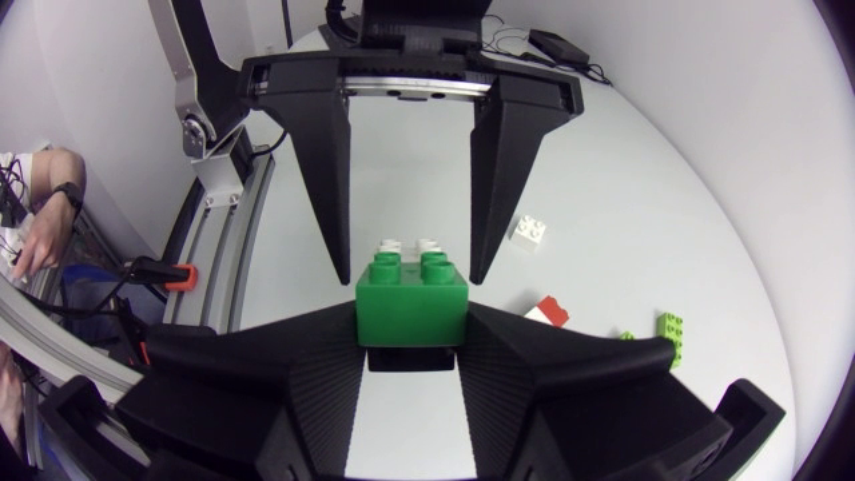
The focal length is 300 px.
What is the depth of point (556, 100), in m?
0.111
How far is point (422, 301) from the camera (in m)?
0.082
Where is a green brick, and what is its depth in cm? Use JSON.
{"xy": [410, 294], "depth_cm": 8.2}
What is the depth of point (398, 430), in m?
0.211
